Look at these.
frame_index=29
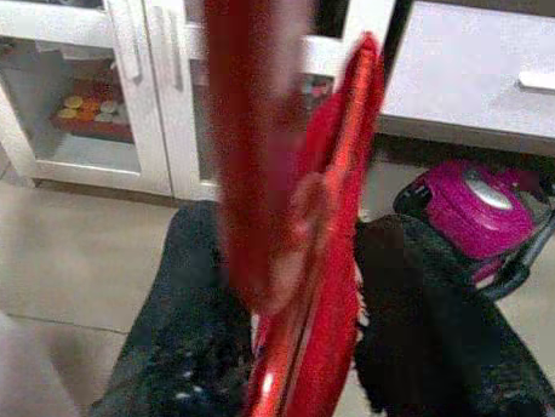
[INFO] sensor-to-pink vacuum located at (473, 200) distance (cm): 91.7
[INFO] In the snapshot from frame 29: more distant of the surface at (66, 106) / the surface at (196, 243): surface at (66, 106)
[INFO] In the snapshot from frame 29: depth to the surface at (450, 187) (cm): 93.9
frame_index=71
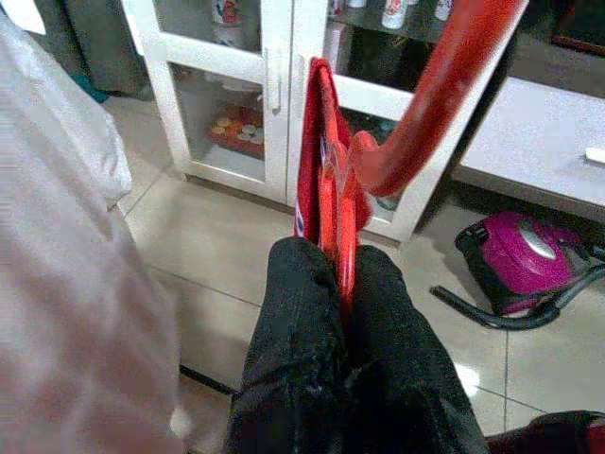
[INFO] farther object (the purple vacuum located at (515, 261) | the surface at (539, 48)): purple vacuum located at (515, 261)
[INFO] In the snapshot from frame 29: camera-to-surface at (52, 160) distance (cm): 100.4
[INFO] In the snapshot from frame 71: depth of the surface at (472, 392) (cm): 86.0
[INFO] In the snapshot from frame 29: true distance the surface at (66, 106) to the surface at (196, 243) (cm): 109.2
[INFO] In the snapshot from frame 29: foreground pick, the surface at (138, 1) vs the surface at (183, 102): surface at (138, 1)
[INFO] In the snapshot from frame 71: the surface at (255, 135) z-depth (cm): 108.0
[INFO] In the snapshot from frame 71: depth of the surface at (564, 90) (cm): 60.2
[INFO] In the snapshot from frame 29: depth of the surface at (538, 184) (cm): 97.5
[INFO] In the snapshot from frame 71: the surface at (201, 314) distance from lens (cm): 92.3
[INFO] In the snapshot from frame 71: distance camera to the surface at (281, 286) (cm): 7.0
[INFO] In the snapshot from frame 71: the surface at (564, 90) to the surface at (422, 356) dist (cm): 71.2
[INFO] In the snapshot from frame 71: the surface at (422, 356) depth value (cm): 6.1
